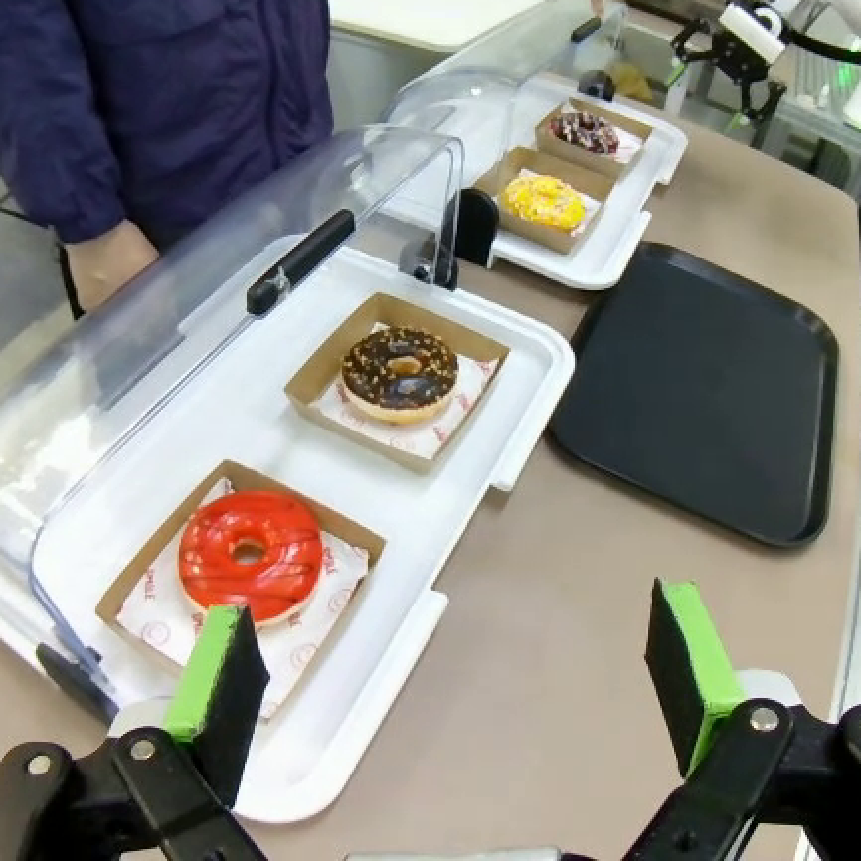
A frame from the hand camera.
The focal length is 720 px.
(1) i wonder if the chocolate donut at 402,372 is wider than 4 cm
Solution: Yes
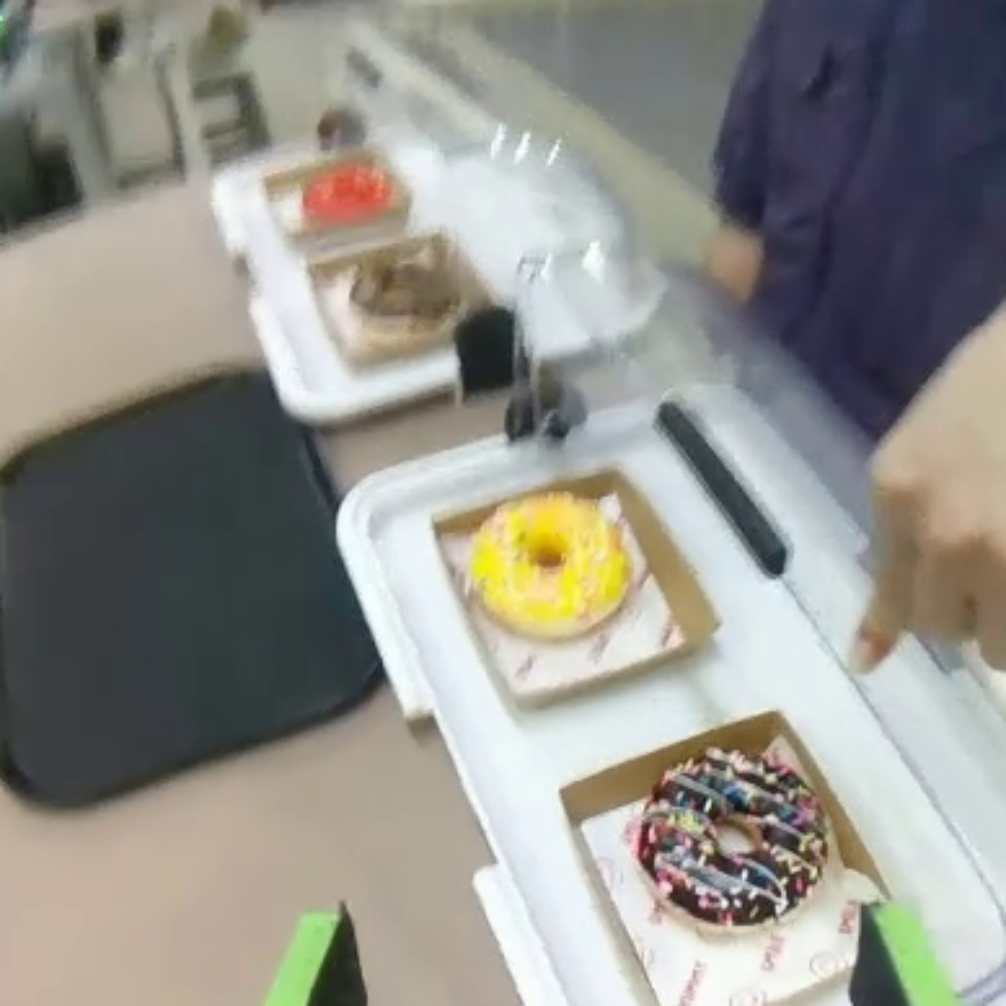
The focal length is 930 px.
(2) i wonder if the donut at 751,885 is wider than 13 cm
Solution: No
